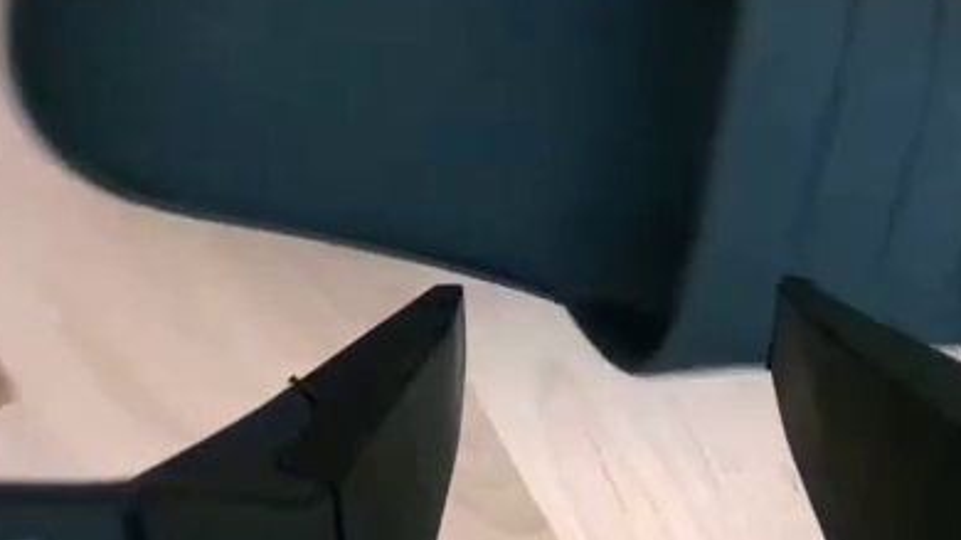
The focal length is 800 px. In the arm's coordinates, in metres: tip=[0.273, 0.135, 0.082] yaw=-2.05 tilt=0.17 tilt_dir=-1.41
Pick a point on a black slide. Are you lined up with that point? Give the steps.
Black slide: at (624, 97)
Where the gripper would land: (536, 172)
Offset right in the image ≈ 0.020 m
Offset up in the image ≈ 0.017 m
Image right, in the arm's axes = (cos(yaw), sin(yaw)) = (cos(-2.05), sin(-2.05)) = (-0.461, -0.887)
Image up, in the arm's axes = (-sin(yaw), cos(yaw)) = (0.887, -0.461)
Move = offset right * image right + offset up * image up = 0.020 * (-0.461, -0.887) + 0.017 * (0.887, -0.461) = (0.006, -0.026) m
Target = tip + move = (0.273, 0.135) + (0.006, -0.026) = (0.279, 0.109) m
Distance to move = sqrt(0.006^2 + (-0.026)^2) = 0.027 m
Lined up (within 0.02 m)? 0.027 >= 0.02, so no
